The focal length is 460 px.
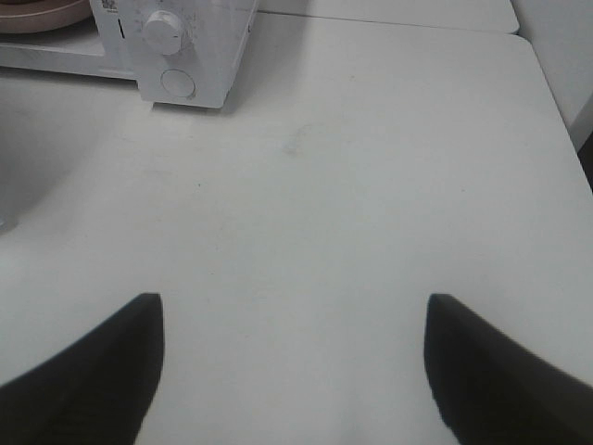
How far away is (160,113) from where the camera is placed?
0.528 metres

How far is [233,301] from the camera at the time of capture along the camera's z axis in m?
0.378

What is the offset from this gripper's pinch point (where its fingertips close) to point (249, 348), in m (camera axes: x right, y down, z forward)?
(-0.036, 0.079, 0.233)

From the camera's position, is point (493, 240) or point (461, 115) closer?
point (493, 240)

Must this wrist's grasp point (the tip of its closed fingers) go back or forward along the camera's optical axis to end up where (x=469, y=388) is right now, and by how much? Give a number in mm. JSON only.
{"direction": "back", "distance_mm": 23}

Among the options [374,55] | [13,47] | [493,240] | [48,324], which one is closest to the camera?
[48,324]

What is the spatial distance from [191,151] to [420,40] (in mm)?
361

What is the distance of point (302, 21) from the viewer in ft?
2.174

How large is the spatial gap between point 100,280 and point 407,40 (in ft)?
1.625

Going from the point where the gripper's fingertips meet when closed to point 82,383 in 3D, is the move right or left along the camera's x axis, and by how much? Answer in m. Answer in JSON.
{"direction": "left", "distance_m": 0.035}

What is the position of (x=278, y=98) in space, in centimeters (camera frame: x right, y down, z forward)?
(-2.1, -12.5, 55.1)

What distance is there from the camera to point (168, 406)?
0.325 metres

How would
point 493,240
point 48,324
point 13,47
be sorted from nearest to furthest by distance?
1. point 48,324
2. point 493,240
3. point 13,47

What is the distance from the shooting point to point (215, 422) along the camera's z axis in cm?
31.9

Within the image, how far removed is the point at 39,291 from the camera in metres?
0.380

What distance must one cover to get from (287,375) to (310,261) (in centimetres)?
10.0

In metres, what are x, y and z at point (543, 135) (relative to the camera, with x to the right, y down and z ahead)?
(0.275, -0.076, 0.520)

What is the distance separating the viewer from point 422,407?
329 mm

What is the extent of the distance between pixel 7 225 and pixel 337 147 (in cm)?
32.5

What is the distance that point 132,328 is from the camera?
0.096 metres

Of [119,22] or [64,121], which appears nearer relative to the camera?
[119,22]

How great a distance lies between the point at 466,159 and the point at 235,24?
0.297m

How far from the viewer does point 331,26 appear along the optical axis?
658 millimetres

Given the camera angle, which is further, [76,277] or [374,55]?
[374,55]

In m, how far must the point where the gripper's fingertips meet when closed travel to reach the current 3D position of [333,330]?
0.254

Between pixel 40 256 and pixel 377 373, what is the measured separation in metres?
0.297

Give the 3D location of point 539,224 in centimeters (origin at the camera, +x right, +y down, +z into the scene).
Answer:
(22.9, 2.0, 43.8)
